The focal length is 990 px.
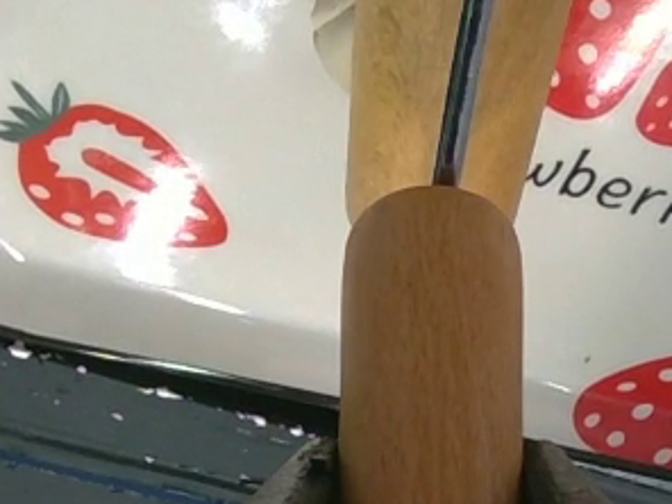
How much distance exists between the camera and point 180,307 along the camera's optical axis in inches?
12.43

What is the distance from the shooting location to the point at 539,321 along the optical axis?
1.034ft

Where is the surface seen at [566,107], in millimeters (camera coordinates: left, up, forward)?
(-62, 38, 261)

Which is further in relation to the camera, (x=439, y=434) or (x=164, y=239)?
(x=164, y=239)

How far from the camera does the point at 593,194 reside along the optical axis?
28.0 cm

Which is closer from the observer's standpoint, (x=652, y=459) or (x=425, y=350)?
(x=425, y=350)

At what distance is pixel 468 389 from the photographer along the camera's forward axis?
13.2 cm

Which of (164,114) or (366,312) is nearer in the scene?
(366,312)

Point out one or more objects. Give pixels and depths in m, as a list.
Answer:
- wooden roller (430, 328): 0.138 m

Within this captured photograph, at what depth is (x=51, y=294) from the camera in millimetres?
310

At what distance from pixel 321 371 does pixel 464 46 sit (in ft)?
0.596

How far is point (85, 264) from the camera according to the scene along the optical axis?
30.6 cm

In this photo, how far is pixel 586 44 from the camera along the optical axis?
0.249 metres

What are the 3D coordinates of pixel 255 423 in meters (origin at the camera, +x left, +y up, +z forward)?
(0.029, -0.064, 0.362)

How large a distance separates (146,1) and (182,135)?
0.039m

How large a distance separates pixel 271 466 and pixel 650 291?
16.3 centimetres

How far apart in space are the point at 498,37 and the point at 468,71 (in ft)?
0.044

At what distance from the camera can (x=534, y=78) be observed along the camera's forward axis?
0.186m
